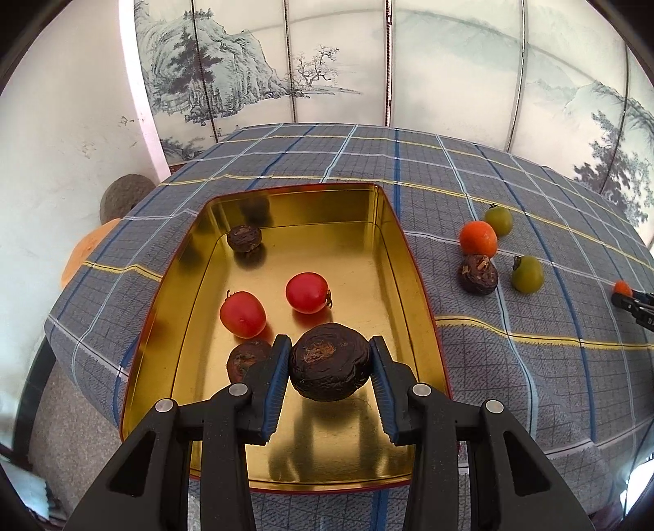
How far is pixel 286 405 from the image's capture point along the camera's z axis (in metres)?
0.144

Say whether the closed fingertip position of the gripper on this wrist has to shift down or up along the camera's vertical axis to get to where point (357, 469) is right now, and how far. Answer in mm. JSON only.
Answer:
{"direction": "down", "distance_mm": 77}

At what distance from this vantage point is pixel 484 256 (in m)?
0.188

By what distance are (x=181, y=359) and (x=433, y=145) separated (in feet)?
1.857

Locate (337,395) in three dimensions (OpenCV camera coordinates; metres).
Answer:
(0.004, 0.051, 0.098)

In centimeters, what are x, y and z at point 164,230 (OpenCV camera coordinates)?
(-20.9, -5.8, 27.0)

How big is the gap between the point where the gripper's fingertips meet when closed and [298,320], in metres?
0.060

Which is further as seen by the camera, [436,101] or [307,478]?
[436,101]

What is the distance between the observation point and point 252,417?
2.59 inches

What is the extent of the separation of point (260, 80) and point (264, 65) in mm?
84

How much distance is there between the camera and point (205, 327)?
0.599ft

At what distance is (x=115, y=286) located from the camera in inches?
8.53

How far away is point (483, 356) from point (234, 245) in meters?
0.232

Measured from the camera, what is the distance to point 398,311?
186 mm

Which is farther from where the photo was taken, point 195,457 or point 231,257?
point 231,257

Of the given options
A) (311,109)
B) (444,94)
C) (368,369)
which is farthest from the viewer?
(311,109)

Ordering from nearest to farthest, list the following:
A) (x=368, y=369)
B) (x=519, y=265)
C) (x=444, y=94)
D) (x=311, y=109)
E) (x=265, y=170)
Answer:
(x=368, y=369) → (x=519, y=265) → (x=265, y=170) → (x=444, y=94) → (x=311, y=109)

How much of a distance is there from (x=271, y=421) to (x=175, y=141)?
172.7cm

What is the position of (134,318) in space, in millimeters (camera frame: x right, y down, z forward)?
(-178, 39, 179)

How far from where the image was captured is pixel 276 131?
549 millimetres

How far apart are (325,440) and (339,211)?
204 mm

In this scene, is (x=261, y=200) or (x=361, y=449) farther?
(x=261, y=200)

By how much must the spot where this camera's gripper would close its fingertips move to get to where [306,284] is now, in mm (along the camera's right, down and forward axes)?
(-15, -29, 46)

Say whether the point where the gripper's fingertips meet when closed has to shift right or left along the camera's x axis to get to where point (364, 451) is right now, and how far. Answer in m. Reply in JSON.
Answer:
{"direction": "right", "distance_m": 0.022}

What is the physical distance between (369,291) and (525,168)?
1.828 feet

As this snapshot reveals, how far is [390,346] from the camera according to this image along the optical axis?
169mm

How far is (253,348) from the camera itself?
0.148m
